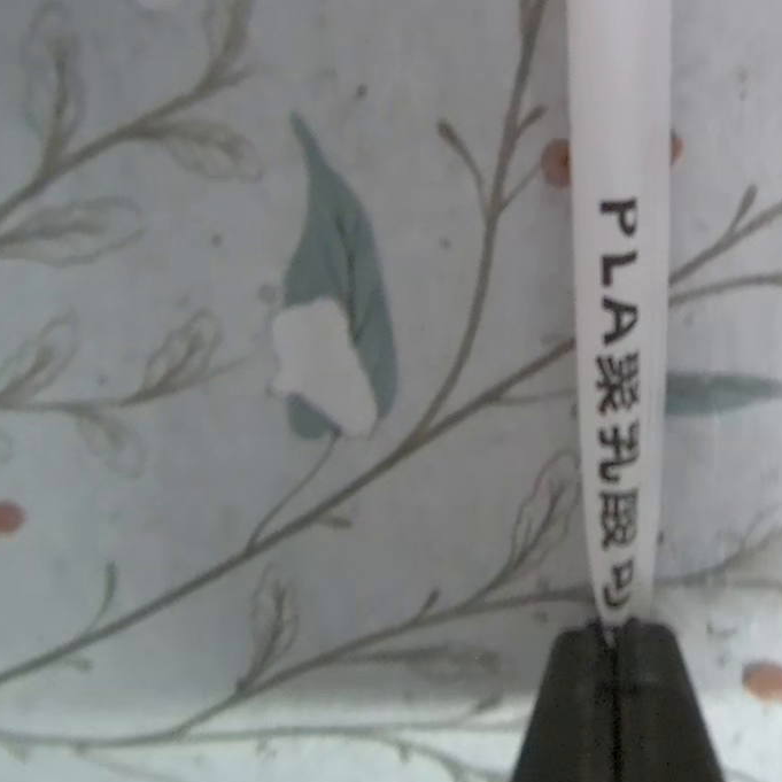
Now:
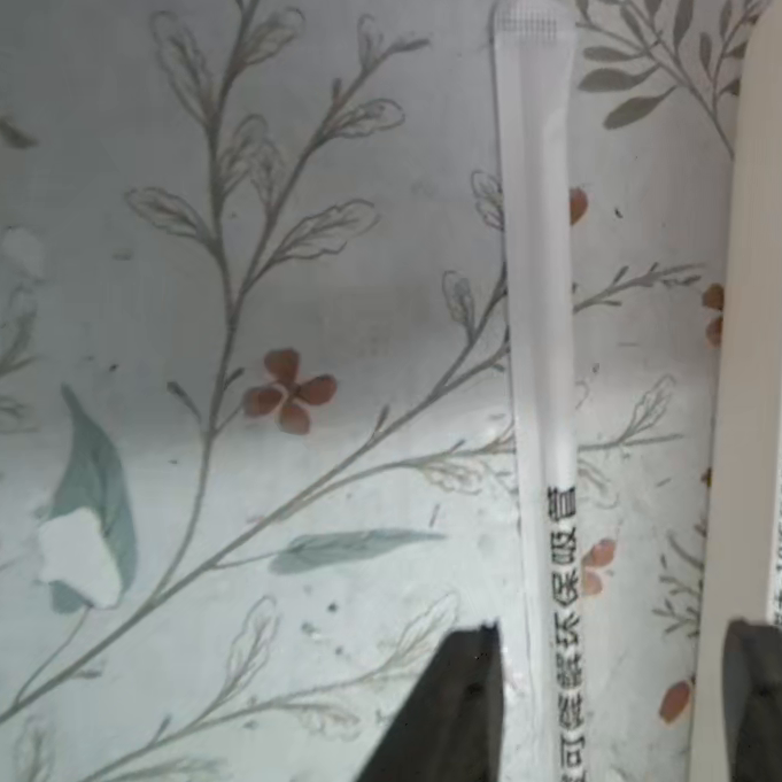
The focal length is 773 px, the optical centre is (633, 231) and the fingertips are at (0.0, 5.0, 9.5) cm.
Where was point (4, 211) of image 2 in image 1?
out of view
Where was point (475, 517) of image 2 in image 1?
out of view
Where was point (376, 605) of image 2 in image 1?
[716, 482]
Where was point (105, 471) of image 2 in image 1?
[352, 247]
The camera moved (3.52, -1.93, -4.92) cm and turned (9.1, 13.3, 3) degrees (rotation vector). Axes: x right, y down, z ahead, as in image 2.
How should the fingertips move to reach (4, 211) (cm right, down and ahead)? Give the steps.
Match in image 1: out of view, so can't triangulate
Estimated depth ≈ 11.3 cm
Right of the camera = (x - centre x) · depth / focal length = (4 - 633) · 11.3 / 773 = -9.2 cm
Down from the camera = (y - centre y) · depth / focal length = (211 - 231) · 11.3 / 773 = -0.3 cm
From the fingertips = (right, down, depth) - fingertips = (-9.2, -0.3, 11.3) - (0.0, 5.0, 9.5) = (-9.2, -5.3, 1.8) cm
Would the fingertips close on that exact spot? no
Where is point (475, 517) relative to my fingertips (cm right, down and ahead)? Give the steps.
Match in image 1: out of view, so can't triangulate
Estimated depth ≈ 13.7 cm
Right of the camera ≈ -2.8 cm
Down from the camera ≈ 4.7 cm
From the fingertips = (right, down, depth) - fingertips = (-2.8, 4.7, 13.7) - (0.0, 5.0, 9.5) = (-2.8, -0.3, 4.2) cm
Would the fingertips close on that exact spot? no
